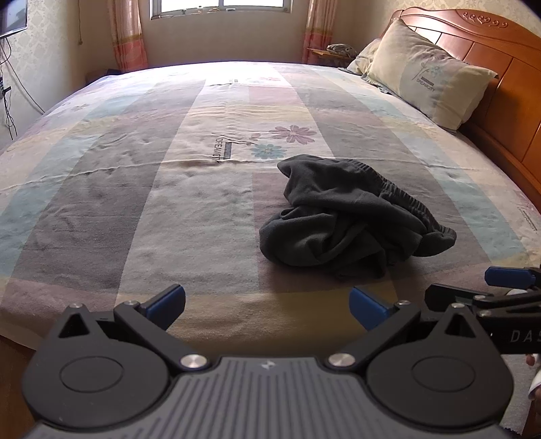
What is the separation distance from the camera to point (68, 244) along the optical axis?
0.975 feet

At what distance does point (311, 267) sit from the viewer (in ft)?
1.000

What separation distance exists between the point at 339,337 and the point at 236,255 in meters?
0.157

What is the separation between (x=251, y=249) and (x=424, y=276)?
24.4 cm

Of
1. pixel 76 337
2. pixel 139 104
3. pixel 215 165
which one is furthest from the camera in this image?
pixel 139 104

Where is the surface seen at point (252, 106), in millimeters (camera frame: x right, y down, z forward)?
(-44, -353, 675)

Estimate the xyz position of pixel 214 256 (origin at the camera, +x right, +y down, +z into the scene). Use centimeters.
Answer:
(-6.7, 3.6, 30.8)

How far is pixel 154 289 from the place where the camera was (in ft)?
0.880

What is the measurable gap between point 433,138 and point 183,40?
7.988ft

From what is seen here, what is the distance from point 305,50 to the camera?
2.035 m

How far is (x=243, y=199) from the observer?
384mm

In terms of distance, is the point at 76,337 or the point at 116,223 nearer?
the point at 76,337

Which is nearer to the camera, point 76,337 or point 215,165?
point 76,337

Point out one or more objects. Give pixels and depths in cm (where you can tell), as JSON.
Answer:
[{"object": "bed", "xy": [135, 188], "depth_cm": 38.7}, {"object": "wooden headboard", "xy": [500, 67]}]

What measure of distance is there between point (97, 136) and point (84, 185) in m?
0.245

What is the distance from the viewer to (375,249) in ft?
0.870

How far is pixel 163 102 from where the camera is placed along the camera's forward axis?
70.5cm

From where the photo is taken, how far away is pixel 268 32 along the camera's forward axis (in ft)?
6.439
